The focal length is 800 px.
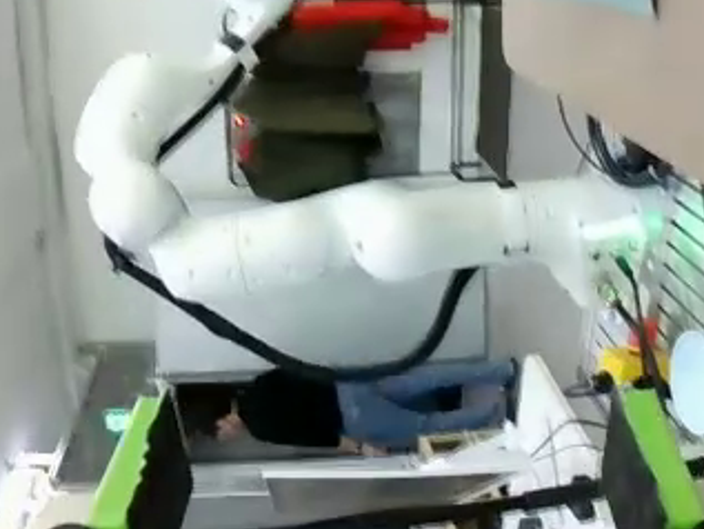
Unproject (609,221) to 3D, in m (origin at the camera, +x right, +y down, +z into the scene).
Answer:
(0.336, -0.053, 1.016)

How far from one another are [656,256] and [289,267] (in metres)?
0.470

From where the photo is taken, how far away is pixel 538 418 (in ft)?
4.393

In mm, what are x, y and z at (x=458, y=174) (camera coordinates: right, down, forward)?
(621, -520, 4642)

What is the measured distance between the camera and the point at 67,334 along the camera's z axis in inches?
172.90

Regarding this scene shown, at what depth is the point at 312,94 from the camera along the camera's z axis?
13.644 ft

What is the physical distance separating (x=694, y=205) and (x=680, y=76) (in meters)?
0.312

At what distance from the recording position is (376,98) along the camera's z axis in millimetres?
4414

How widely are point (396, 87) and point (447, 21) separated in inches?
18.97

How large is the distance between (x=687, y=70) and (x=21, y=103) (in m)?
3.600

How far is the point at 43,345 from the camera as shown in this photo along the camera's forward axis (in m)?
4.024

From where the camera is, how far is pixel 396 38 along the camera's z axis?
13.451 ft

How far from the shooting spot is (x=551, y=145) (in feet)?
11.752

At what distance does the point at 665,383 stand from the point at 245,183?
352.0 cm

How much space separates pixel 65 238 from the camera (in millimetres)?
4383

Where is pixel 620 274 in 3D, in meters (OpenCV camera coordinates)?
(0.354, 0.018, 1.023)

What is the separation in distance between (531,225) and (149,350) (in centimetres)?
407.9

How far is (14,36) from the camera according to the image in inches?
137.19
